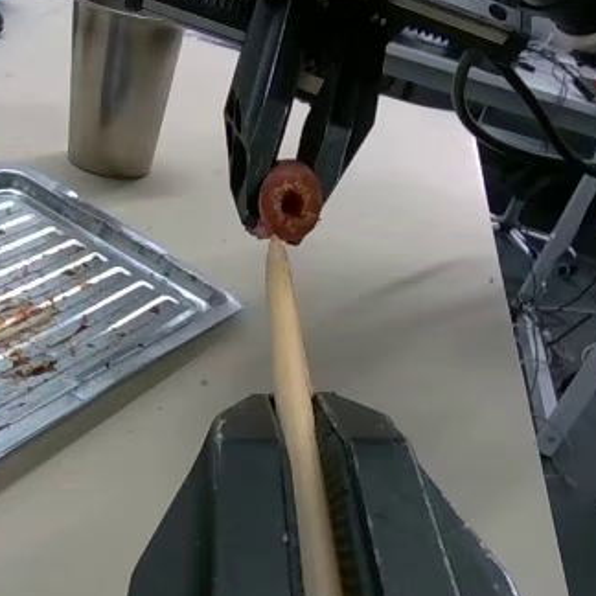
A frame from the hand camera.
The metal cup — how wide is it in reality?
~2.1 inches
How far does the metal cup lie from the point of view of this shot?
~14.9 inches
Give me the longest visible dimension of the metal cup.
~3.6 inches
